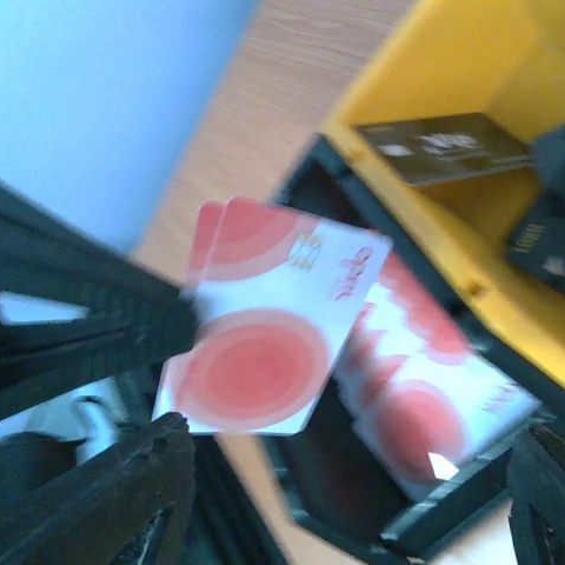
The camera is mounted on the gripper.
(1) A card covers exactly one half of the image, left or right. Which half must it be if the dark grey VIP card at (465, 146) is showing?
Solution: left
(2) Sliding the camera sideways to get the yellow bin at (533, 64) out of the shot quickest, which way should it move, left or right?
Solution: left
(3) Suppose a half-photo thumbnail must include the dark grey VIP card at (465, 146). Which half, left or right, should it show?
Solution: right
